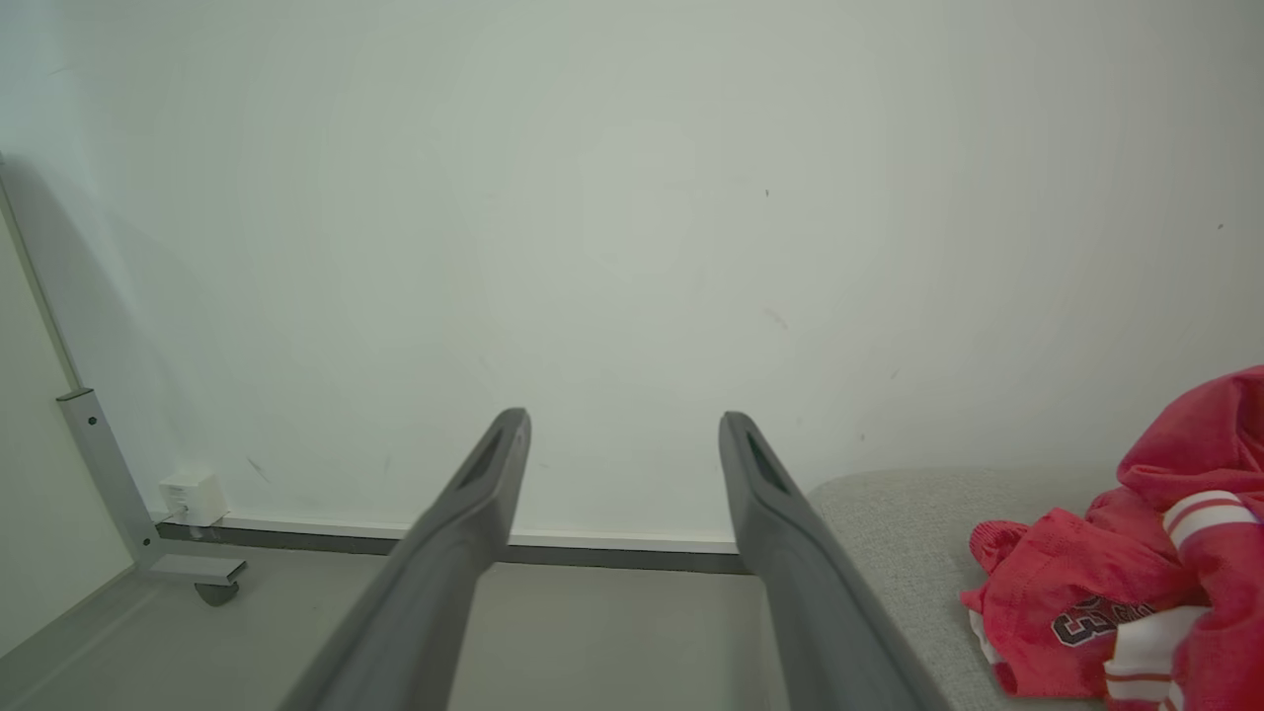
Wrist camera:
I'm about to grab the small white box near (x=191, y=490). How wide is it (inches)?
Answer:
roughly 3.8 in
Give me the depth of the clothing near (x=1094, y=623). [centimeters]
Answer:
roughly 23.7 cm
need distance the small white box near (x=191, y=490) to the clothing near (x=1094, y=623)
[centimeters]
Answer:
roughly 118.8 cm
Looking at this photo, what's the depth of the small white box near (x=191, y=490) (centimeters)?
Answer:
roughly 83.6 cm
